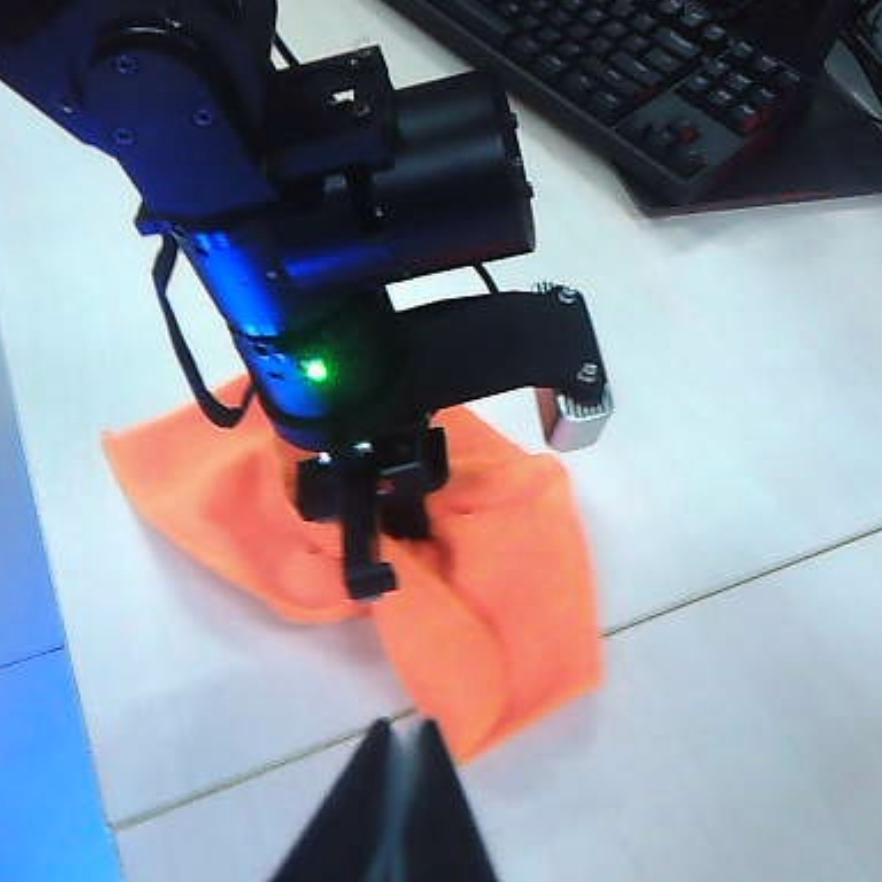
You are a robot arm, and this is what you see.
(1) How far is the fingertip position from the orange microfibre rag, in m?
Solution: 0.356 m
